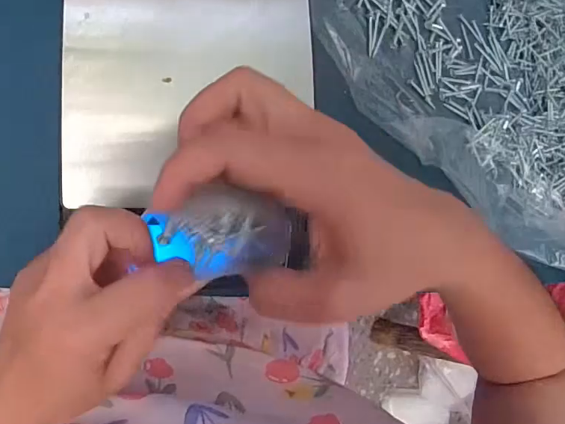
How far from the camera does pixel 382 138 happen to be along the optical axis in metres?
0.35

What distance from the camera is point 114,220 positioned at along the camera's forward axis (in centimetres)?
18.0

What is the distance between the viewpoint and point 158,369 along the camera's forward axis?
305 millimetres

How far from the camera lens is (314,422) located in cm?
30.2

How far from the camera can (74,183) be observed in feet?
0.82

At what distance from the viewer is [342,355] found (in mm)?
477

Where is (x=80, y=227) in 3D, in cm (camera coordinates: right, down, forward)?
(-7.9, 0.6, 16.9)

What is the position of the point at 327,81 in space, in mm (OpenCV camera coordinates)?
(36, -94, 327)

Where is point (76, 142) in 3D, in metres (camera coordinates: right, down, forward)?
(-0.119, -0.042, 0.247)

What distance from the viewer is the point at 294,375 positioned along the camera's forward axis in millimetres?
336

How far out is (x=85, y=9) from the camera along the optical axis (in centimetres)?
24.1

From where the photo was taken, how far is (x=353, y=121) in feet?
1.10
